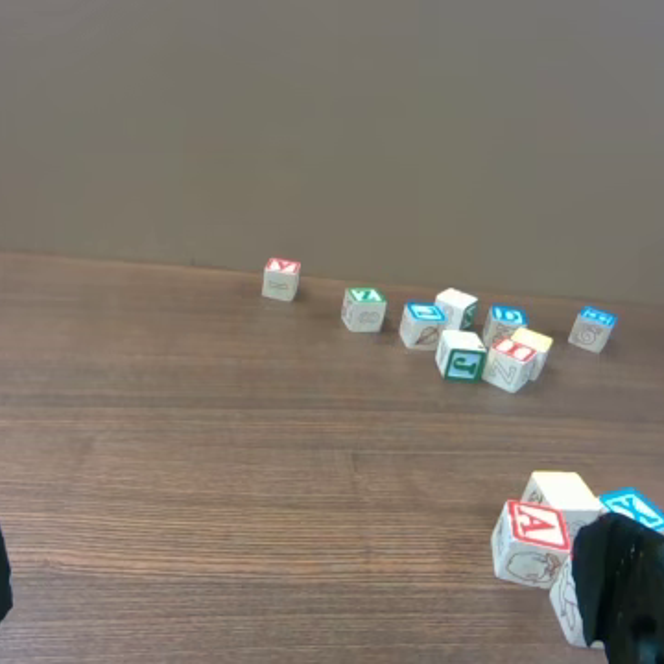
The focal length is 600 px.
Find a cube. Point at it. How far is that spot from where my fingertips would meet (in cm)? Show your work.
Where the fingertips would meet: pixel (298, 545), depth ≈ 9.5 cm
Cube: pixel (528, 541), depth ≈ 29.8 cm
Ahead = object depth − fingertip depth = 29.8 − 9.5 = 20.3 cm
Right of the fingertips ≈ 11.3 cm
Down from the fingertips ≈ 7.0 cm
Distance = √(ahead² + right² + down²) = √(20.3² + 11.3² + 7.0²) = 24.3 cm
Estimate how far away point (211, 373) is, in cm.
44.7
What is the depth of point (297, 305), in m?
0.566
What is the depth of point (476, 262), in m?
0.642
